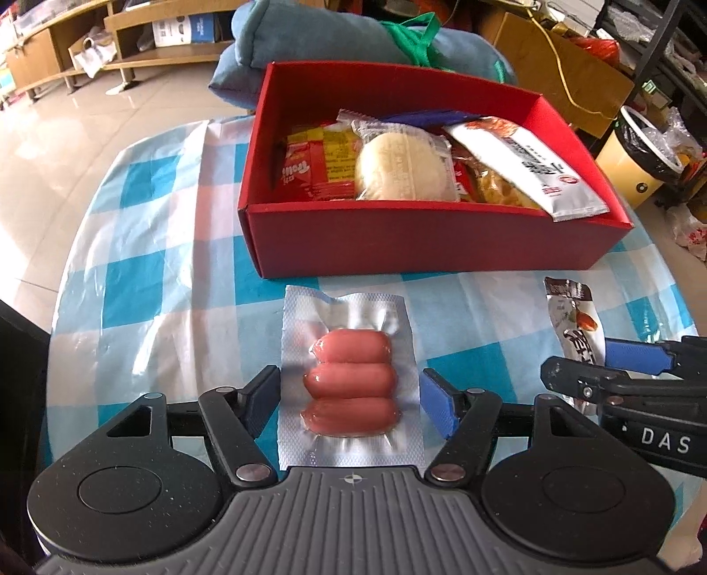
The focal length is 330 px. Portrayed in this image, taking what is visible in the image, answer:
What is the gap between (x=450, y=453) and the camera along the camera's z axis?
6.7 cm

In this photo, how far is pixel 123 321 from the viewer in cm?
18.9

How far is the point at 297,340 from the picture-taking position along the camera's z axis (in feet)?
0.501

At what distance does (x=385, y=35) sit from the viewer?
0.958 ft

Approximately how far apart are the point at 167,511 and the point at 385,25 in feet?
1.612

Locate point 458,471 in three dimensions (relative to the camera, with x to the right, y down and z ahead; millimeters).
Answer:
(22, 36, 60)

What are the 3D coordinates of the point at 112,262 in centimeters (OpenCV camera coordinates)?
(-18.7, -2.8, 20.6)

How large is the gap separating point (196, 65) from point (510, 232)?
1.150 meters

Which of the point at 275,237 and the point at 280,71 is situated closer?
the point at 275,237

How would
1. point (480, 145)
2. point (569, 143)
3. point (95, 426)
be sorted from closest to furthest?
1. point (95, 426)
2. point (480, 145)
3. point (569, 143)

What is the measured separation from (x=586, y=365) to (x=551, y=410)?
0.067 m

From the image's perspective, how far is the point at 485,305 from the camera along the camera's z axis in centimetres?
22.0

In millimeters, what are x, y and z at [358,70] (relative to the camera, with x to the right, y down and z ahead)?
(4, -202, 244)

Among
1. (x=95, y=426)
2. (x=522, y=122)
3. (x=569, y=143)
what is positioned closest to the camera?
(x=95, y=426)

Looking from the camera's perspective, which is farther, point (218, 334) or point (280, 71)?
point (280, 71)

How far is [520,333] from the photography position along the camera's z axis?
21.4cm

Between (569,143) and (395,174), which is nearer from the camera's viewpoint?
(395,174)

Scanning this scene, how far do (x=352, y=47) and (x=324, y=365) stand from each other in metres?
0.306

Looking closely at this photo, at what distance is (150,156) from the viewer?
0.251 meters

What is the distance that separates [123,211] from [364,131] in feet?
0.681

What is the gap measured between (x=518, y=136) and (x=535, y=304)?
0.135m

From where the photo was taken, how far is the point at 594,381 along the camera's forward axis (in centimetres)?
11.4

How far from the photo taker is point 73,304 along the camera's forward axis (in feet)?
0.619
